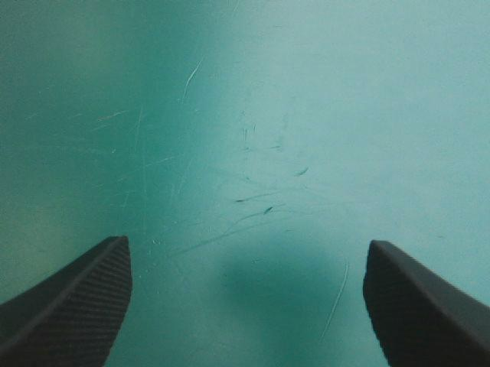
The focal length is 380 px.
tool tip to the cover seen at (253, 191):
12.8 centimeters.
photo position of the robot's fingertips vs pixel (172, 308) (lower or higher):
Higher.
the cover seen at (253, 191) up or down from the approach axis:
Down.
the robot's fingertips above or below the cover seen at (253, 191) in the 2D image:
Below.
